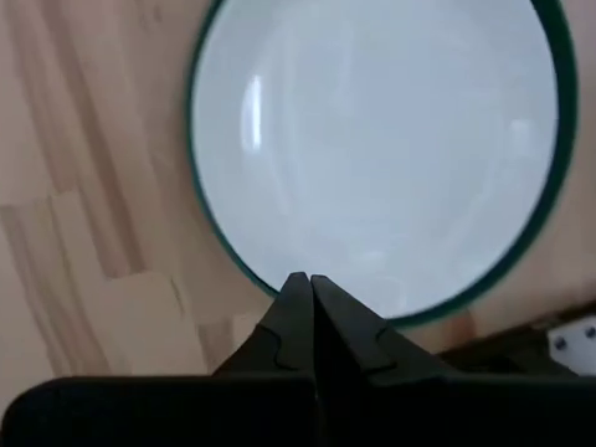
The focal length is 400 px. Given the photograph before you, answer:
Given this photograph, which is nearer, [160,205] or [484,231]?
[160,205]

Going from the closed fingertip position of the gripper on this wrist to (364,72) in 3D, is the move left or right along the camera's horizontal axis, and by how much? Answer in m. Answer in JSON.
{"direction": "right", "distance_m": 0.036}

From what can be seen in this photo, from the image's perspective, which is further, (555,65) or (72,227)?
(555,65)

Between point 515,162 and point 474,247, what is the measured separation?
0.063 meters

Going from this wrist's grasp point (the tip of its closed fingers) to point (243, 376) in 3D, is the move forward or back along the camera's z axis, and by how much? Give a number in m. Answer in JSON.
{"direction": "back", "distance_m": 0.073}

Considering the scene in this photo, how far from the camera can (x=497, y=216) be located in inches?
10.68

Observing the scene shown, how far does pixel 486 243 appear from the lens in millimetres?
269

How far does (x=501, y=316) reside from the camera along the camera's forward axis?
1.081 feet

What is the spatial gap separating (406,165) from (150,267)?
17.5cm

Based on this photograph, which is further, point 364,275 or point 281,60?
point 364,275

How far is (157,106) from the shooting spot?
0.228 metres

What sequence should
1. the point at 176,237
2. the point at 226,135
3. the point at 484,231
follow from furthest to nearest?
the point at 484,231 > the point at 176,237 > the point at 226,135

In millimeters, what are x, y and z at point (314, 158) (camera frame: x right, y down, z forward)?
(10, -40, 248)

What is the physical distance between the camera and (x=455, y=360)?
311 millimetres

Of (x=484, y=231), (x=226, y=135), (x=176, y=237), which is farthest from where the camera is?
(x=484, y=231)

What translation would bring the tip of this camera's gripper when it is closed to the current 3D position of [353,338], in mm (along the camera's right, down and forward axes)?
(5, 1, -39)

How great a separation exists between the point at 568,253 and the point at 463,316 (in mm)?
106

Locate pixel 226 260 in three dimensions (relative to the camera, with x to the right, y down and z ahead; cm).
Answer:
(-4.6, 2.3, 25.5)

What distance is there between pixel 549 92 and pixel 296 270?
19.6 cm

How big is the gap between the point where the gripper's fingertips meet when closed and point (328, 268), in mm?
141

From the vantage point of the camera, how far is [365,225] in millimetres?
262

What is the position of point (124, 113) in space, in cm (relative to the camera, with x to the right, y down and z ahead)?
(-9.9, -6.3, 22.4)

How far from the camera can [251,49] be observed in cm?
21.7

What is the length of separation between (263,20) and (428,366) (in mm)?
206

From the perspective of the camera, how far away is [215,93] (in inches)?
8.18

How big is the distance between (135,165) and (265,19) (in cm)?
10.9

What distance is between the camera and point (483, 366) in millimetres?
303
